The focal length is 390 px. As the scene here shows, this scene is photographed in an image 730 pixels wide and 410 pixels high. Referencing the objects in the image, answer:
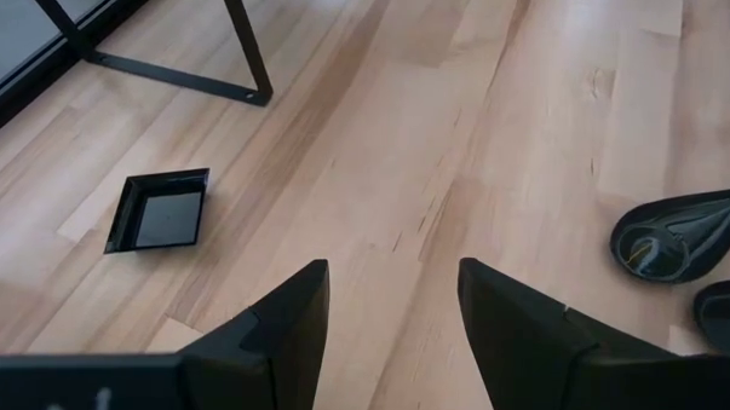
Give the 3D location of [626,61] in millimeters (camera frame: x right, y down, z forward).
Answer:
(220, -121, 331)

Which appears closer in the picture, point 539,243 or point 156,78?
point 539,243

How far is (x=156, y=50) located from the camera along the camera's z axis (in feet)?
1.276

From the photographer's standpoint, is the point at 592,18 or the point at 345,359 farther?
the point at 592,18

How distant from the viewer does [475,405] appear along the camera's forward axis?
20.3 cm

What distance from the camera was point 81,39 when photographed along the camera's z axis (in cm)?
37.4

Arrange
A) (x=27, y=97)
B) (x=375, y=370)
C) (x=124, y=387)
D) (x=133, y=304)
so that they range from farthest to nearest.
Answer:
(x=27, y=97) → (x=133, y=304) → (x=375, y=370) → (x=124, y=387)

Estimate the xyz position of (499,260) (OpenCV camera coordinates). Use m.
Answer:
(0.084, 0.035, 0.245)

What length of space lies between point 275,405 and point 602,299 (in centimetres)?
22.7

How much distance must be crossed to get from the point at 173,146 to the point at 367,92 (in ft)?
0.542

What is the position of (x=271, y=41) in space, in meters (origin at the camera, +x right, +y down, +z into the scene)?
(-0.091, -0.159, 0.381)

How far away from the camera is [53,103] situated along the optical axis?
14.02 inches

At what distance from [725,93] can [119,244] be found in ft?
1.503

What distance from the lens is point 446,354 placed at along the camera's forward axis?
0.217 m

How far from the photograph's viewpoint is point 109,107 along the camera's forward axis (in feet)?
1.141

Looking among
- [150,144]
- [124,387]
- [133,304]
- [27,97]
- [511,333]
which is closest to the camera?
[124,387]

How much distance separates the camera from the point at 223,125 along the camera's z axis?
0.325m

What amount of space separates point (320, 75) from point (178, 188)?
0.509 ft

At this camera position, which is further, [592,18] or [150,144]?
[592,18]

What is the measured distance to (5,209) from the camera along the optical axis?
0.962 ft

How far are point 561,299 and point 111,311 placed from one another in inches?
10.88

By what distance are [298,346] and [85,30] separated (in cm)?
45.4

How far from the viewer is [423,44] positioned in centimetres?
36.2
